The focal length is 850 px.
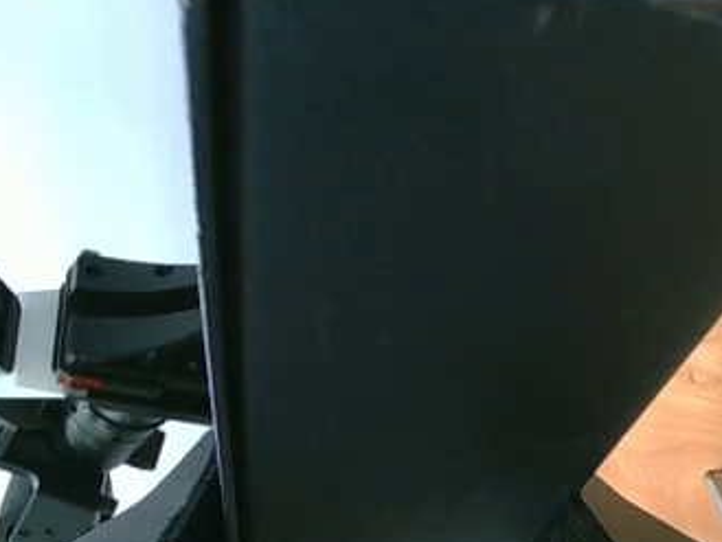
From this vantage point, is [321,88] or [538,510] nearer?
[321,88]

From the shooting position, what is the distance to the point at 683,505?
615 mm

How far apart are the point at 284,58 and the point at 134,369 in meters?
0.38

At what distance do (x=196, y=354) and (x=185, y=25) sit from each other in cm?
38.0

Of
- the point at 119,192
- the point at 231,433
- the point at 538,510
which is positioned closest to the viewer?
the point at 231,433

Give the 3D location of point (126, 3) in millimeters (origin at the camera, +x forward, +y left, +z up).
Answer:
(937, 250, 285)

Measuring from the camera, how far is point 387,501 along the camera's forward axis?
9.5 centimetres

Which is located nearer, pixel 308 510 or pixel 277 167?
pixel 277 167

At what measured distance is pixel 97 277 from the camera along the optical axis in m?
0.41

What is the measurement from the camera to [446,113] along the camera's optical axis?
0.05 metres

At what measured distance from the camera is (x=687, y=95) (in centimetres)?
5.2

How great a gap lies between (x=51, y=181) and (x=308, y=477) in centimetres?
91.0

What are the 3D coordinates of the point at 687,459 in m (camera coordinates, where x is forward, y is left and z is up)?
(0.610, -0.242, -0.139)

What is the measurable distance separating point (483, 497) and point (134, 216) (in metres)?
0.89

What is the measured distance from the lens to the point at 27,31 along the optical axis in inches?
36.38

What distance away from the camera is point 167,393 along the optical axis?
422 millimetres

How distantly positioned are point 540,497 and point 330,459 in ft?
0.10

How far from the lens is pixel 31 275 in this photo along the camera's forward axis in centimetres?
92.4

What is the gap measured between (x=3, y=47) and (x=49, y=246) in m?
0.21

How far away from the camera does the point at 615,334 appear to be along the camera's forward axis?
71mm

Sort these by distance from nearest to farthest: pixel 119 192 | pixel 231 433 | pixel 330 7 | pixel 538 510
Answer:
pixel 330 7 → pixel 231 433 → pixel 538 510 → pixel 119 192

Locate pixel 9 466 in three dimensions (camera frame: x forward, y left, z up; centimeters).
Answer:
(47.0, 19.3, -10.8)
